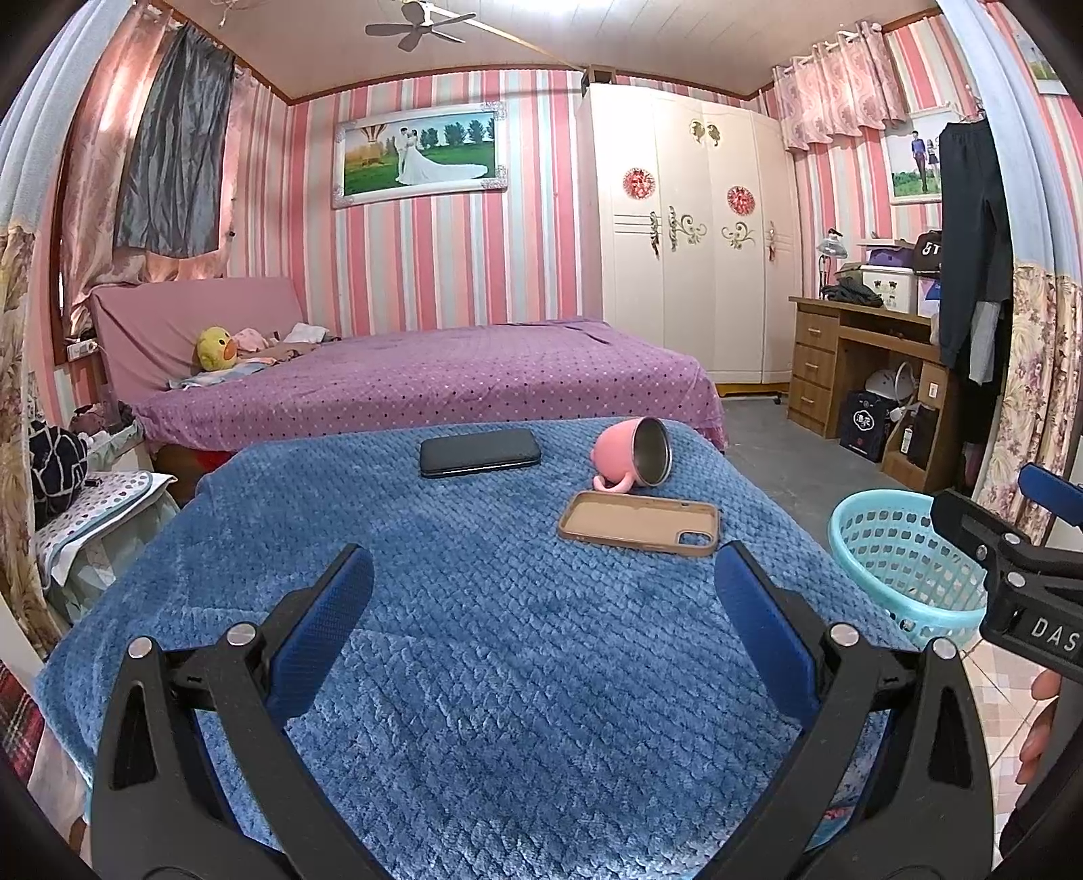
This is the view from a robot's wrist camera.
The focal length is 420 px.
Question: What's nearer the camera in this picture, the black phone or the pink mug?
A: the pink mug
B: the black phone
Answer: A

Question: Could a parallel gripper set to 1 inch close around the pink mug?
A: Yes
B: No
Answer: B

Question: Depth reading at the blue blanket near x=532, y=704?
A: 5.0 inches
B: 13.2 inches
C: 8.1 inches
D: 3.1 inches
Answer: C

